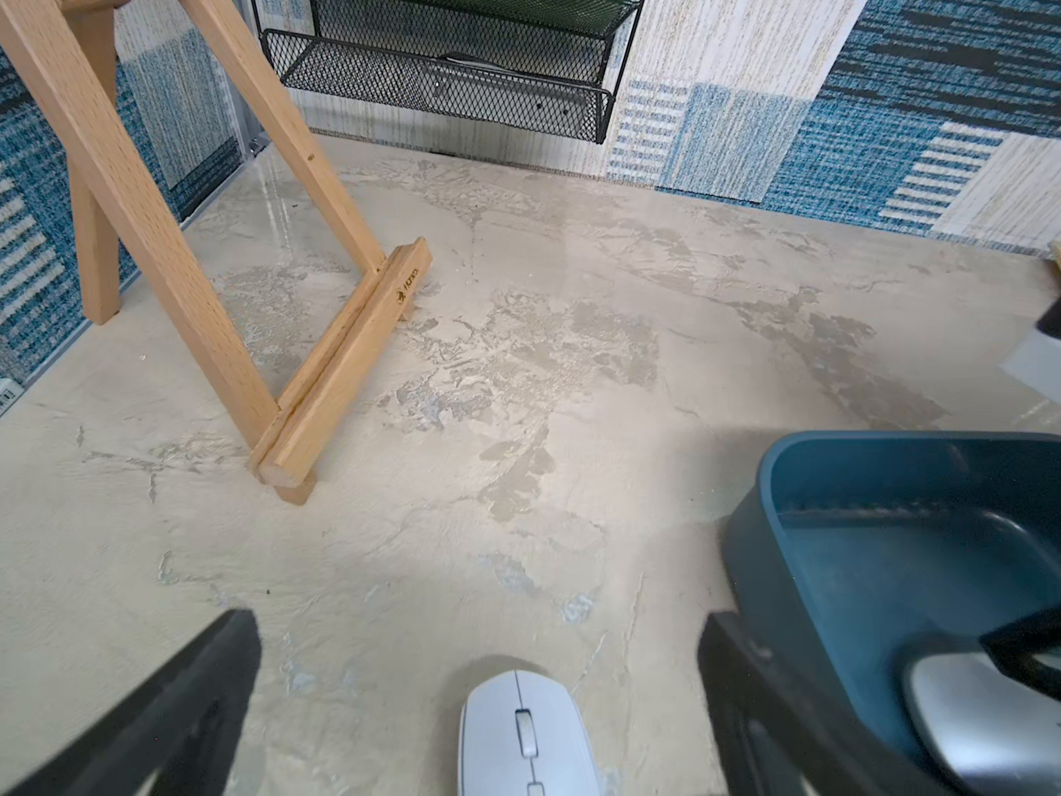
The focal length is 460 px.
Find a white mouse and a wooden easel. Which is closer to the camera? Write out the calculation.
White mouse: pixel (527, 754), depth ≈ 18.2 cm
Wooden easel: pixel (47, 7), depth ≈ 16.0 cm
Comparison: 16.0 < 18.2
Answer: wooden easel
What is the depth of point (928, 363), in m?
0.389
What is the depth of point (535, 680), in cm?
20.6
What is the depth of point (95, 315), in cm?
32.6
